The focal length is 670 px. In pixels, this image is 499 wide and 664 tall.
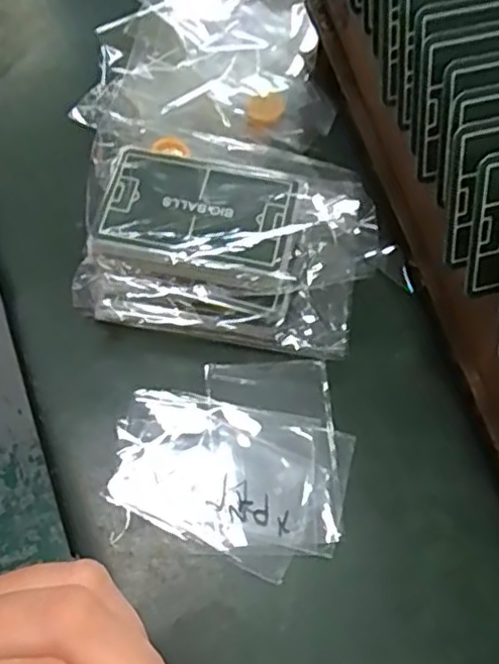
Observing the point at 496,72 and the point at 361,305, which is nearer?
the point at 496,72

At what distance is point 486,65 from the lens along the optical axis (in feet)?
0.871

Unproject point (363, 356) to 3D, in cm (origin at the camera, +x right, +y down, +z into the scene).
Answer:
(5.4, 1.3, 32.5)

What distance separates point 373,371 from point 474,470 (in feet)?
0.213

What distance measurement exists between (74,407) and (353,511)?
138 millimetres

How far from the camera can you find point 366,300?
338 mm

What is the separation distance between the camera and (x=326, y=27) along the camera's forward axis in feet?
1.309

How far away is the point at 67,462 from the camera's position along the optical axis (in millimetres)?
299

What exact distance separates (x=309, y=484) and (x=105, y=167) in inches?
6.91

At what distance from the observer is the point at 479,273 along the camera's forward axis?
0.262 m

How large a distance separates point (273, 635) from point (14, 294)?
0.677ft

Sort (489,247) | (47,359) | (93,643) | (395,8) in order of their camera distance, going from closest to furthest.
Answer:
(93,643), (489,247), (395,8), (47,359)

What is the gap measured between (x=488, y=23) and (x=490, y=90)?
0.113 feet

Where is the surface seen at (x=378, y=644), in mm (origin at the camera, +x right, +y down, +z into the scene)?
(54, 130, 265)

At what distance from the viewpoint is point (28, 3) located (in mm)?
437

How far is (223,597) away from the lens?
27.1cm

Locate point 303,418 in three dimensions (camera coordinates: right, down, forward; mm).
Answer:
(25, 41, 308)

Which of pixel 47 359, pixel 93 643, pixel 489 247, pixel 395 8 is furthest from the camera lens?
pixel 47 359

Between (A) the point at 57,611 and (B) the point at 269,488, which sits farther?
(B) the point at 269,488

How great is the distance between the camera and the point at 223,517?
28.6 cm

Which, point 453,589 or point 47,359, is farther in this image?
point 47,359

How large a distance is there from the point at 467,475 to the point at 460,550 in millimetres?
35

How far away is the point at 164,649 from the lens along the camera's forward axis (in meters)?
0.260
